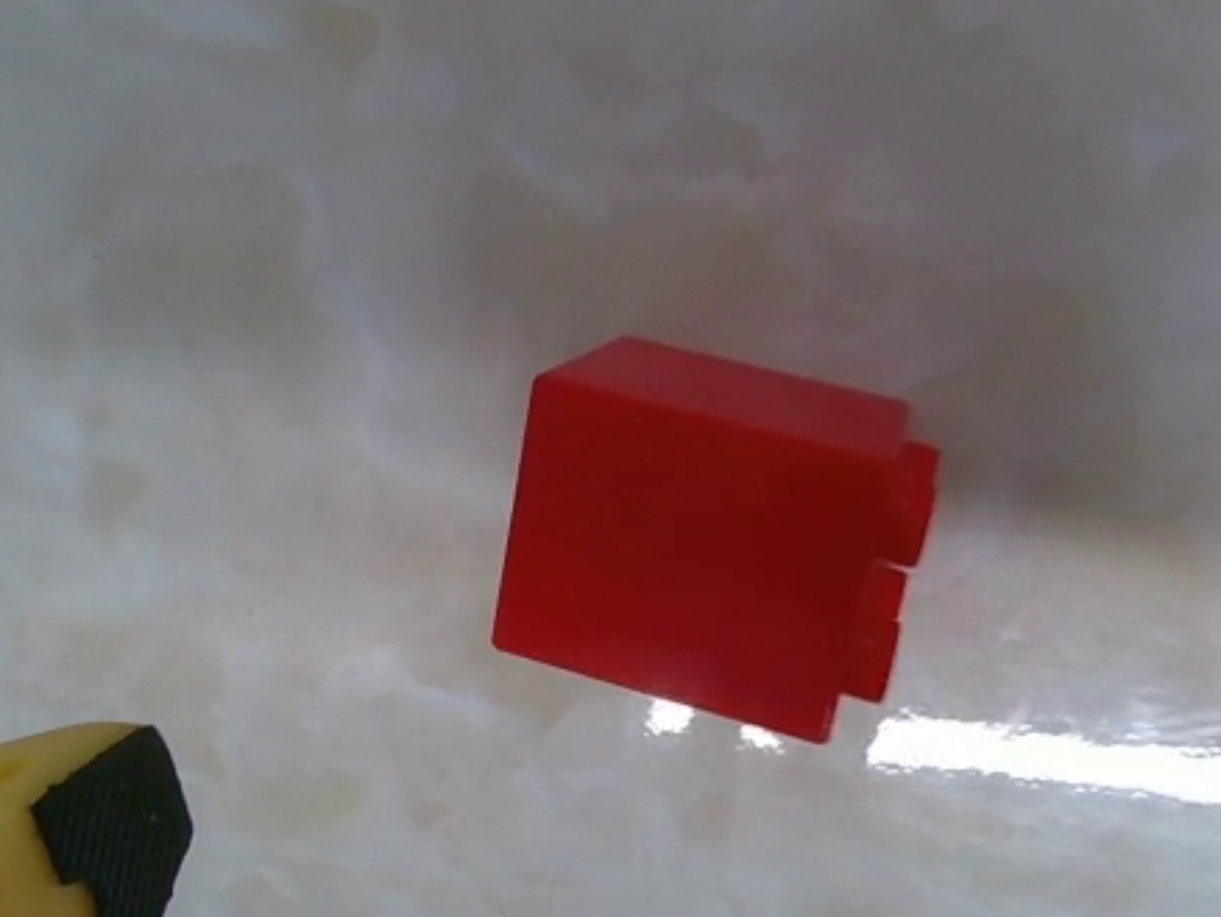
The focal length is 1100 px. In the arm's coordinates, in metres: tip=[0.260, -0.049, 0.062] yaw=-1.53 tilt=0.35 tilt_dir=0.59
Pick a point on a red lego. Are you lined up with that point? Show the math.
Red lego: at (715, 539)
Going straight down, the gripper lands at: (749, 682)
Error right in the picture ~ -0.003 m
Error up in the picture ~ 0.015 m
Picture right, in the arm's axes = (cos(yaw), sin(yaw)) = (cos(-1.53), sin(-1.53)) = (0.041, -0.999)
Picture up, in the arm's axes = (-sin(yaw), cos(yaw)) = (0.999, 0.041)
Move = error right * picture right + error up * picture up = -0.003 * (0.041, -0.999) + 0.015 * (0.999, 0.041) = (0.015, 0.004) m
Target = tip + move = (0.260, -0.049) + (0.015, 0.004) = (0.275, -0.045) m
Distance to move = sqrt(0.015**2 + 0.004**2) = 0.016 m
Lined up (within 0.02 m)? 0.016 < 0.02, so yes
